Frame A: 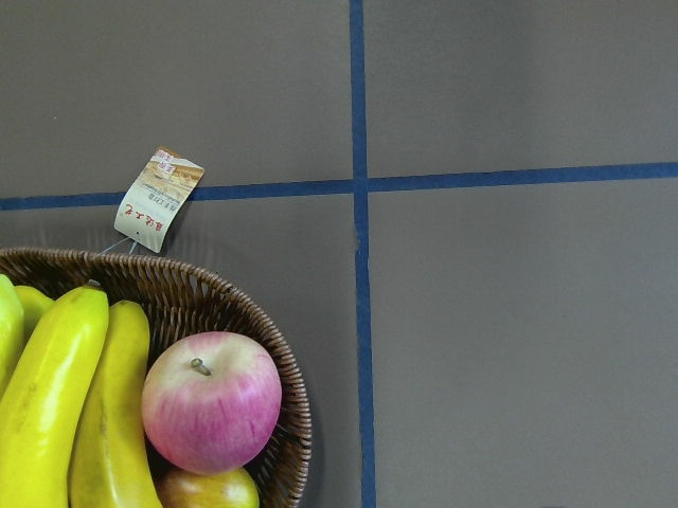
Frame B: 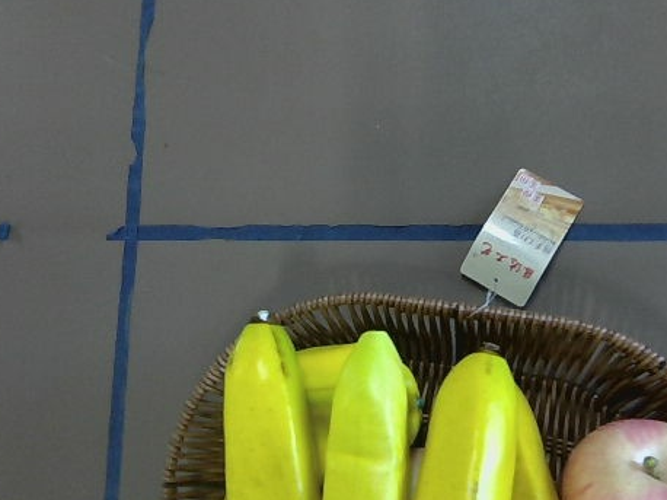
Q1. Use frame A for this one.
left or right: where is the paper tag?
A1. Left

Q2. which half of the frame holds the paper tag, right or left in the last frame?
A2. Right

